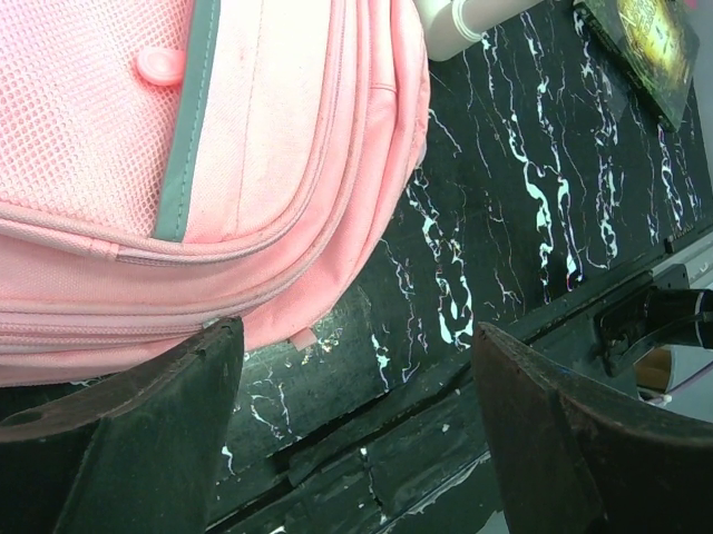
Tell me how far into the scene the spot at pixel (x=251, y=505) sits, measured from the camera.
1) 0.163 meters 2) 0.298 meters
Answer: 2) 0.298 meters
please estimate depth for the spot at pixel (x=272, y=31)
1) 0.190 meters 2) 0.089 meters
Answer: 1) 0.190 meters
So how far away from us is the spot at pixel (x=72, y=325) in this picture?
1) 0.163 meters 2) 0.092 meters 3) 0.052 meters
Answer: 1) 0.163 meters
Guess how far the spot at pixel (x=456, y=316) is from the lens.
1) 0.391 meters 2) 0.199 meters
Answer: 1) 0.391 meters
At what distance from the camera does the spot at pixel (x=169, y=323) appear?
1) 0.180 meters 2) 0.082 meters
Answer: 1) 0.180 meters
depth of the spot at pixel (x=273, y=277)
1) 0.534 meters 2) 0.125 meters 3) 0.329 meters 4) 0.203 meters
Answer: 4) 0.203 meters
